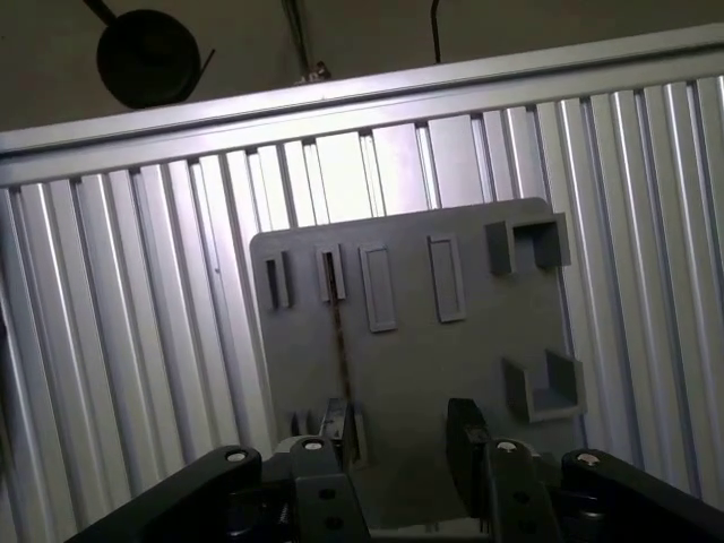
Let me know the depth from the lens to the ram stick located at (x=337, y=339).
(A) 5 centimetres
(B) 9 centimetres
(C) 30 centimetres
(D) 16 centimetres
(C) 30 centimetres
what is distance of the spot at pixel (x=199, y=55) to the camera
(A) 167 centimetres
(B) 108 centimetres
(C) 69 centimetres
(B) 108 centimetres
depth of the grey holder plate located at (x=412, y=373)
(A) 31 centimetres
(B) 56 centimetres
(A) 31 centimetres
